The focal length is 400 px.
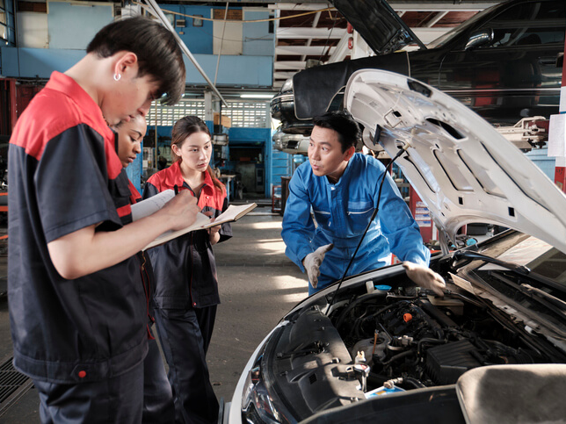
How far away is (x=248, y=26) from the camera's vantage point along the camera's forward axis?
12025 mm

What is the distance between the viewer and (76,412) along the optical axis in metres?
0.92

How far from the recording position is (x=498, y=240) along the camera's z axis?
2113 mm

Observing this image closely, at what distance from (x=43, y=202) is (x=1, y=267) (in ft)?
19.7

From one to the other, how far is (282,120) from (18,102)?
7.47 metres

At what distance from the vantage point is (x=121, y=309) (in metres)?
0.94

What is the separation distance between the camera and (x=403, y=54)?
4.15 meters

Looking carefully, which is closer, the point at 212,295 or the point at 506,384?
the point at 506,384

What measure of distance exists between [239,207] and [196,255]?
40 centimetres

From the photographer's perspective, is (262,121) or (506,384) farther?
(262,121)

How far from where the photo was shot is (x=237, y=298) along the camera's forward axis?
4360 millimetres

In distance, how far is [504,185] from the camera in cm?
119

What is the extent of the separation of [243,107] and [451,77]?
1386 centimetres

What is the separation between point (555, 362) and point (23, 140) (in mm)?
1505

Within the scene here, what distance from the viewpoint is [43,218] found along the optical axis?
80 cm

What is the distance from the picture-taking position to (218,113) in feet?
42.2

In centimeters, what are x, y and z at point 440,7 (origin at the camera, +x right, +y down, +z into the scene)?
(211, -274, 543)

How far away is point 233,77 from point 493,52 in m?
8.52

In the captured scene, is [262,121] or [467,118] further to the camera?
[262,121]

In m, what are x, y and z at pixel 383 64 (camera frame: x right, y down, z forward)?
(1.01, -1.49, 4.08)

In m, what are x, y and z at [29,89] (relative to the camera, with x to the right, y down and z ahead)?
(-6.34, -3.06, 9.98)

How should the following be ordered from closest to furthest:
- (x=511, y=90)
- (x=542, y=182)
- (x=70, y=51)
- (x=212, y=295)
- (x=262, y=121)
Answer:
(x=542, y=182) < (x=212, y=295) < (x=511, y=90) < (x=70, y=51) < (x=262, y=121)

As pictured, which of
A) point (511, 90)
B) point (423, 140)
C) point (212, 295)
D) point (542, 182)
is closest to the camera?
point (542, 182)
